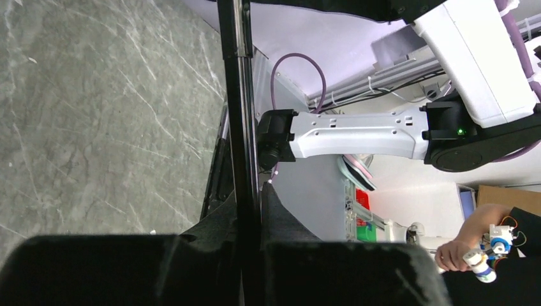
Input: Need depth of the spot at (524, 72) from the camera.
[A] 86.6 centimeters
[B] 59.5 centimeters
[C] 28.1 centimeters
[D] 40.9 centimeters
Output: [C]
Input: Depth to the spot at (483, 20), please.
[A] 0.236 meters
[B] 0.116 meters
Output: [A]
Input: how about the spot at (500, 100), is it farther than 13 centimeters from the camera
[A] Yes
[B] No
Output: [A]
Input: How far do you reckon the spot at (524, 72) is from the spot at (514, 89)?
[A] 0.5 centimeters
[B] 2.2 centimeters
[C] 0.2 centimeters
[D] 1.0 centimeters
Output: [B]
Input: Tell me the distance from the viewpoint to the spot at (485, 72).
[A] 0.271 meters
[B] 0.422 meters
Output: [A]
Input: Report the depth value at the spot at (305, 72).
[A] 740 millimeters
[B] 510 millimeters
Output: [A]
